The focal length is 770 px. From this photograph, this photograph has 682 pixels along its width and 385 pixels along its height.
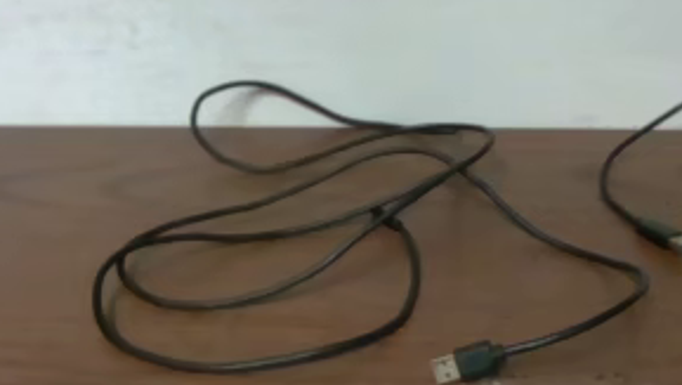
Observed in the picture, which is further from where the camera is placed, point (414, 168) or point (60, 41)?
point (60, 41)

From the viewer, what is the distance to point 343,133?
0.614m

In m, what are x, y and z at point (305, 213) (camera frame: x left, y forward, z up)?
(0.021, 0.507, -0.014)

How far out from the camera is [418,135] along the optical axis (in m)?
0.603

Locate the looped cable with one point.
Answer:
(263, 260)

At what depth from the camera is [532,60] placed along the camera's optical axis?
577mm

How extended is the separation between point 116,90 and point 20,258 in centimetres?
19.8

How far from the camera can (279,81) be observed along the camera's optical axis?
61.6cm

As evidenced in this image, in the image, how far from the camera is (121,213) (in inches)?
20.61

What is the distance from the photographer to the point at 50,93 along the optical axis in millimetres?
650

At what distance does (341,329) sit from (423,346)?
4.5 cm

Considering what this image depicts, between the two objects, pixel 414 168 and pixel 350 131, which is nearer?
pixel 414 168

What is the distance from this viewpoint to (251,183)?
55.0 cm

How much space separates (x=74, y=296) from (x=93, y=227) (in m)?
0.075

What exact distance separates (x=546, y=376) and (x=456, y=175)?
21.8 centimetres

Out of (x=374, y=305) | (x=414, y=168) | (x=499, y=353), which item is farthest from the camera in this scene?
(x=414, y=168)

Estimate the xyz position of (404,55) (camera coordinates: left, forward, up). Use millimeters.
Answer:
(-51, 592, 104)

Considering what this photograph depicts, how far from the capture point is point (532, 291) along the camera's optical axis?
410 millimetres
